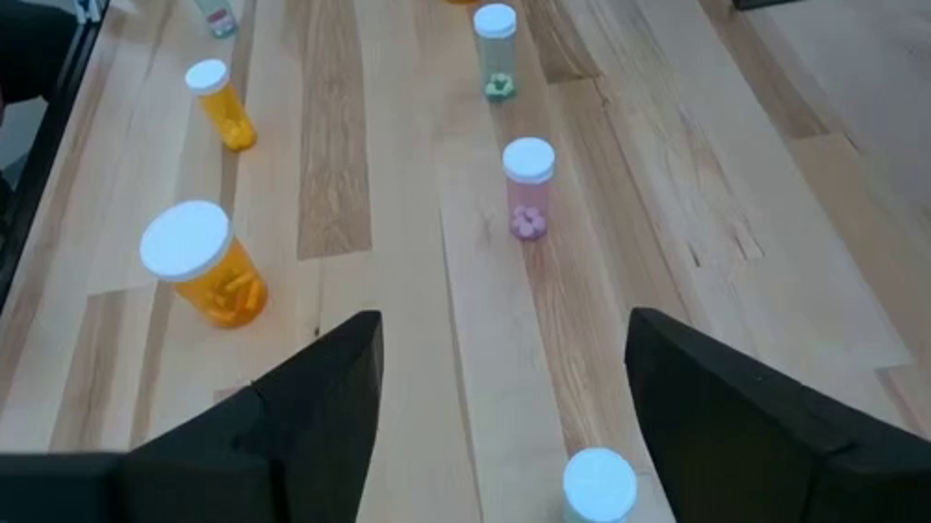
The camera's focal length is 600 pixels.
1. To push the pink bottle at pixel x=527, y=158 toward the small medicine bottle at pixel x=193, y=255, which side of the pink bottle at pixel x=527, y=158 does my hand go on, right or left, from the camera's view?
right
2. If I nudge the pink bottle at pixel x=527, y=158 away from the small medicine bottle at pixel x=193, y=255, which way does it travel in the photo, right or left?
right
